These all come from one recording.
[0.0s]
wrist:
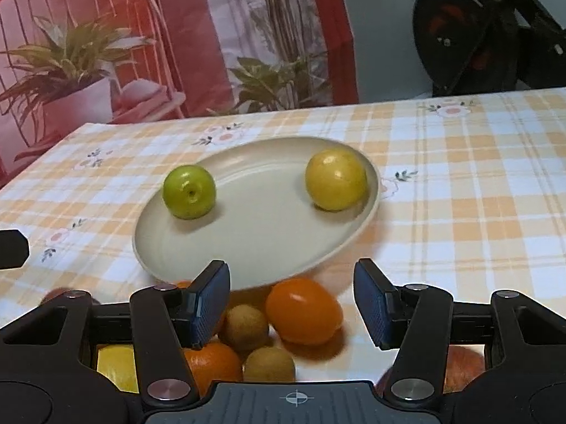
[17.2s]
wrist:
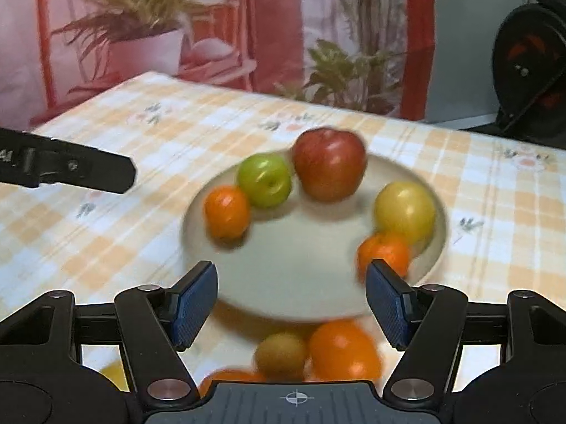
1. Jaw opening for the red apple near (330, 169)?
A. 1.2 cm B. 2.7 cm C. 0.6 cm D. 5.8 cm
D.
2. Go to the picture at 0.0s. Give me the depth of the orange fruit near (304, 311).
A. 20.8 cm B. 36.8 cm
A.
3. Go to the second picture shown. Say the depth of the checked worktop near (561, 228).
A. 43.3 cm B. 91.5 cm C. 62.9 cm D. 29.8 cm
D.
